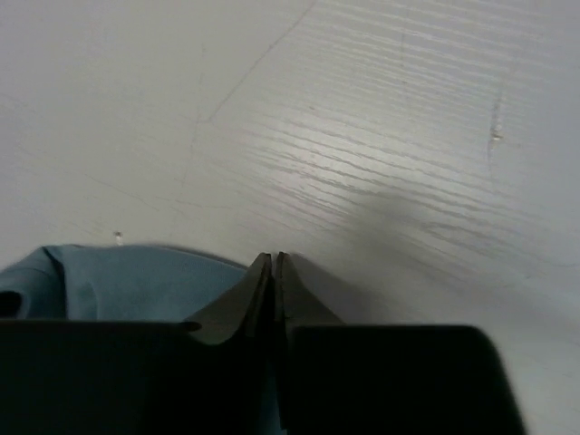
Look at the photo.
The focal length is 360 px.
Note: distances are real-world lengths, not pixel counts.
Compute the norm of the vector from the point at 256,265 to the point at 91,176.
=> They're about 10.2 cm apart.
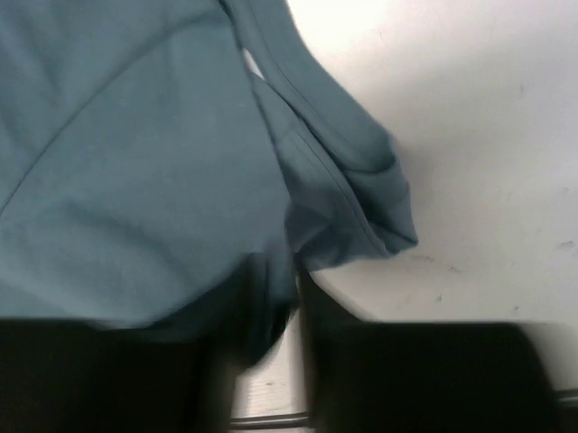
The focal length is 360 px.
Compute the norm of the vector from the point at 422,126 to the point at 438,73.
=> They're about 2.8 cm apart.
